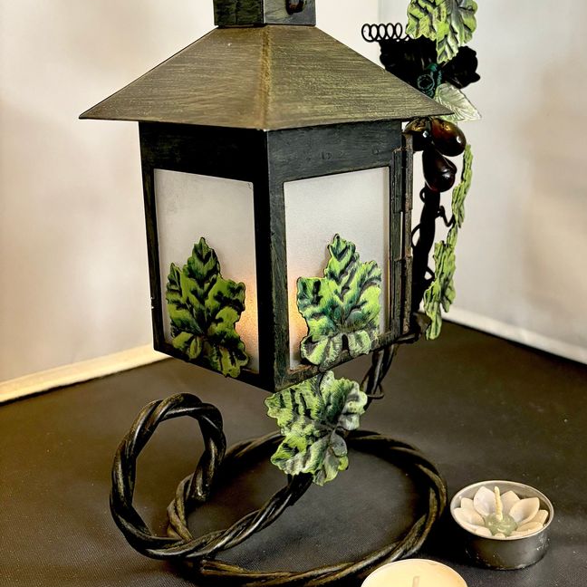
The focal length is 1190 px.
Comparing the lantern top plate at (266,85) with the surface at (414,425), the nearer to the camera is the lantern top plate at (266,85).
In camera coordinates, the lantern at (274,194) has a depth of 39.7 centimetres.
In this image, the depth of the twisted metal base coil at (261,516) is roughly 45.4 centimetres.
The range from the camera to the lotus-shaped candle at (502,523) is 45.9 centimetres.
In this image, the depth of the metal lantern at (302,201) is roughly 41.1 centimetres.
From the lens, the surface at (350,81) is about 42.1 centimetres away.
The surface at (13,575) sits 44.9 centimetres from the camera.
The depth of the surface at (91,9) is 61.0 centimetres.
